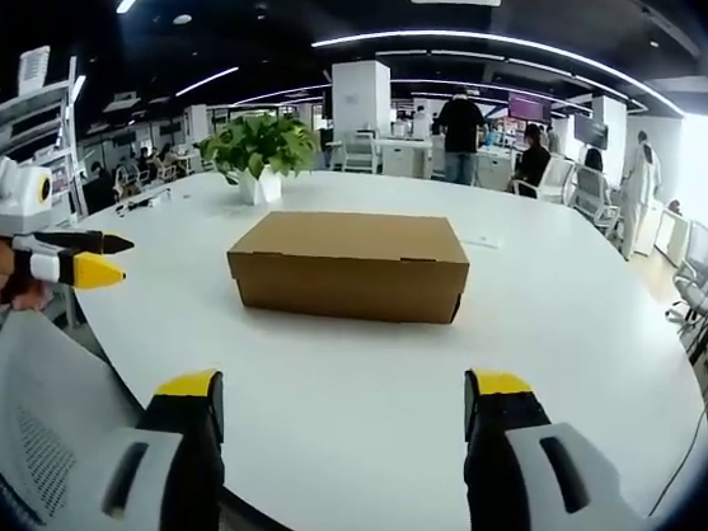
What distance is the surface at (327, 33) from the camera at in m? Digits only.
3.21
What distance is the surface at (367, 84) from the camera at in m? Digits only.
4.58
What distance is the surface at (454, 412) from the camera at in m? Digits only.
0.22
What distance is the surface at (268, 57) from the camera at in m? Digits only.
3.85
